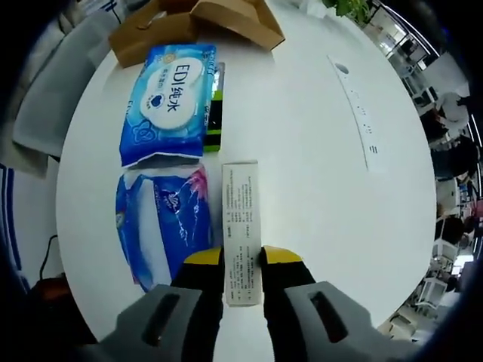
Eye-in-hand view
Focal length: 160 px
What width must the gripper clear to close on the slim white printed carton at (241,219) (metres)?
About 0.028 metres.
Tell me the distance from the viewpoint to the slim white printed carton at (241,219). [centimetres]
It's roughly 11.7 centimetres from the lens.
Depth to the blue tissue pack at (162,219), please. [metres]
Roughly 0.110 metres from the viewpoint.
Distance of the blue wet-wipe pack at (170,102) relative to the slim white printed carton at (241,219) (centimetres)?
It's about 14.5 centimetres.
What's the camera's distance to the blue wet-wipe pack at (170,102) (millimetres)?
Roughly 150 millimetres from the viewpoint.
